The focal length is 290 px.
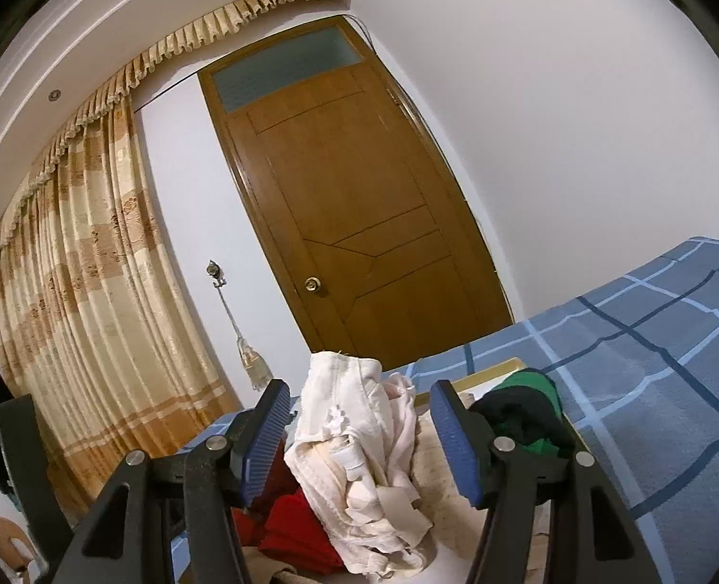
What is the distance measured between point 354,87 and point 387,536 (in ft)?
5.143

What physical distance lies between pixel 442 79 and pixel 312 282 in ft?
3.416

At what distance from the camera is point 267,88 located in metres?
1.186

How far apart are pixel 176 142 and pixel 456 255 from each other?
151.2 centimetres

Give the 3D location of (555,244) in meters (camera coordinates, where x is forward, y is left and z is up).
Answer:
(0.822, -0.660, 0.170)

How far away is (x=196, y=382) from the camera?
1.090 metres

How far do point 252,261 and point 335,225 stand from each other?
0.391 m

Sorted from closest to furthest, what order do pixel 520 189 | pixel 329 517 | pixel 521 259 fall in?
pixel 329 517
pixel 520 189
pixel 521 259

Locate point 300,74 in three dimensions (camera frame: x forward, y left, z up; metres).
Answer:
(1.191, 0.299, 1.130)

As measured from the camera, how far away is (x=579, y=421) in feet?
0.572

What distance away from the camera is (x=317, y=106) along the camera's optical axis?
118.9 cm

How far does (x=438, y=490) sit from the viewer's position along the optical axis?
14.2cm

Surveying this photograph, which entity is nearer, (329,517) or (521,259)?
(329,517)

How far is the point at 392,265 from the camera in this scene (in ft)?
4.074

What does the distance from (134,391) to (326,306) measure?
1094 mm

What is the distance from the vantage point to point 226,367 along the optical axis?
4.048 ft

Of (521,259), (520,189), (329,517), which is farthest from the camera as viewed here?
(521,259)

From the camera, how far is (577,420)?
6.93 inches

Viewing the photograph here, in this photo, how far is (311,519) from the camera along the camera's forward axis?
152mm

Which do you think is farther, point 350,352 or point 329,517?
point 350,352

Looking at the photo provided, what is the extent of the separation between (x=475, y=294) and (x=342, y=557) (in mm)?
1261

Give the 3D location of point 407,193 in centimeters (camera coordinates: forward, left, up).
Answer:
(122.7, -21.1, 43.3)
